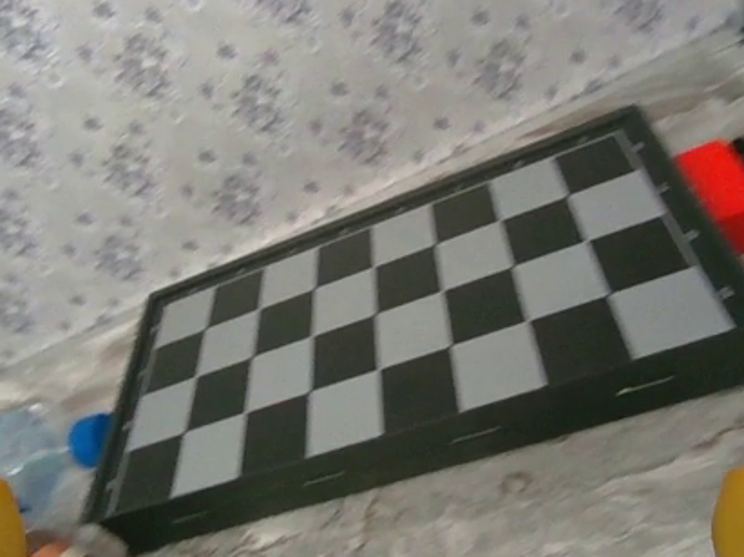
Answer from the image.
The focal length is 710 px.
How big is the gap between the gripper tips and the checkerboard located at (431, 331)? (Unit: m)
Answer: About 0.27 m.
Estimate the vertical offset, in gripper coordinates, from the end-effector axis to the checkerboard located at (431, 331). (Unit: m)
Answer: You'd move 0.13 m down.
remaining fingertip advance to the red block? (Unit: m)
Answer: Estimated 0.27 m.
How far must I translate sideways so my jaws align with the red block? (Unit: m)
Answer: Estimate: 0.19 m right.
